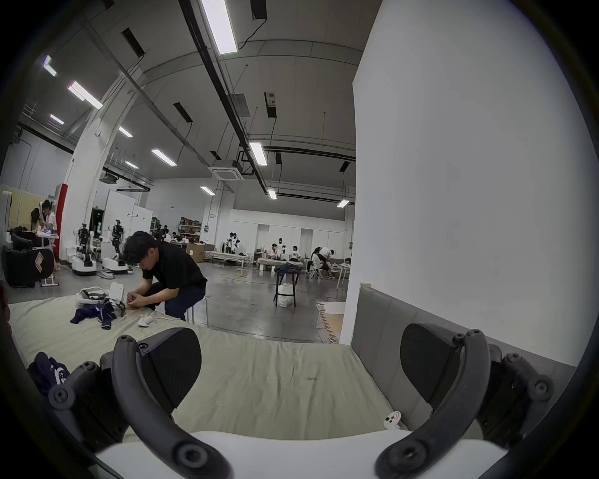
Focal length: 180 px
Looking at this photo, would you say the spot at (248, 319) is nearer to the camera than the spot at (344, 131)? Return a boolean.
true
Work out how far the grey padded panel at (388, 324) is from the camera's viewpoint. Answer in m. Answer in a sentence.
The grey padded panel at (388, 324) sits 0.59 m from the camera.
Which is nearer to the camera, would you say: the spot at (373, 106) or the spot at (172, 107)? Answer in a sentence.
Checking the spot at (373, 106) against the spot at (172, 107), the one with less depth is the spot at (373, 106).
